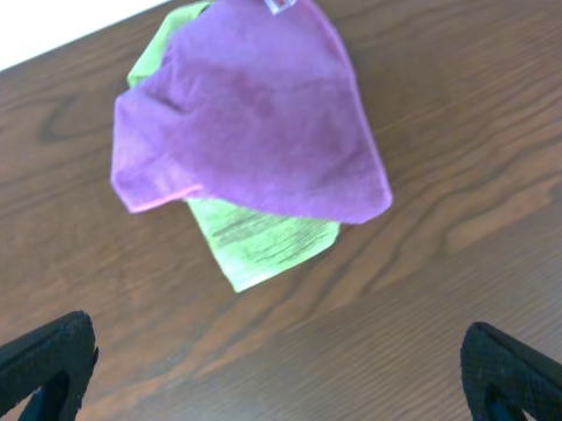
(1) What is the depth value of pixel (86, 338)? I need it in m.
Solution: 0.093 m, roughly.
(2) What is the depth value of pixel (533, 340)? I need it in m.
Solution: 0.290 m, roughly.
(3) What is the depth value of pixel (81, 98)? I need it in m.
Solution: 0.368 m, roughly.
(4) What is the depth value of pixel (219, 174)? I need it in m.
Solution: 0.300 m, roughly.
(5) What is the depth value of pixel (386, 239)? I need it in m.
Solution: 0.316 m, roughly.
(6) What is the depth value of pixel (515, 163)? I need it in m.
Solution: 0.329 m, roughly.
